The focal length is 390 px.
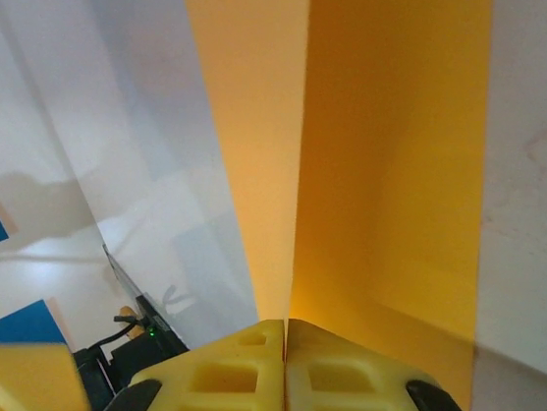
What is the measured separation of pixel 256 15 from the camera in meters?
0.10

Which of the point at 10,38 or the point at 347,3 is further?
the point at 10,38

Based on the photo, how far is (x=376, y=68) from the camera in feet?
0.26

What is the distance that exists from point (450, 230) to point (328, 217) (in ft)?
0.13

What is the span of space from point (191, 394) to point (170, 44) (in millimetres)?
134

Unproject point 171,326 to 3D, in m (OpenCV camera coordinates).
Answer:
(-0.118, 0.141, 0.450)

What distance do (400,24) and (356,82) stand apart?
16 mm

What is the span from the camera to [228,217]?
17.6cm

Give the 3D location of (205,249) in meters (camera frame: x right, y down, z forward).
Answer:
(-0.039, 0.025, 0.223)

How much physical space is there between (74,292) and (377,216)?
2.448 feet

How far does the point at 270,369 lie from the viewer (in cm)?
6.8

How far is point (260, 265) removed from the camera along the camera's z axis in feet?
0.55

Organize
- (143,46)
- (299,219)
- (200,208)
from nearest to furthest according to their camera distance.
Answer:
(299,219)
(143,46)
(200,208)

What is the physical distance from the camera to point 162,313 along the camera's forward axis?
465 millimetres

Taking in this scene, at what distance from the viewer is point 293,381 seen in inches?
2.54

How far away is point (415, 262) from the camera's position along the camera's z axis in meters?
0.09

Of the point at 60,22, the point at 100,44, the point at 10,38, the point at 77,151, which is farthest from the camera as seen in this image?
the point at 10,38

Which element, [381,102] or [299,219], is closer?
[381,102]

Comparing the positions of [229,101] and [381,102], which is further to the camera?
[229,101]

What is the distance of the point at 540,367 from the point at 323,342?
4.3 centimetres

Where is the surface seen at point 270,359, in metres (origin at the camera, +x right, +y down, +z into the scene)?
(-0.001, 0.028, 0.071)

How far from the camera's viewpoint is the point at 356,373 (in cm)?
7.2
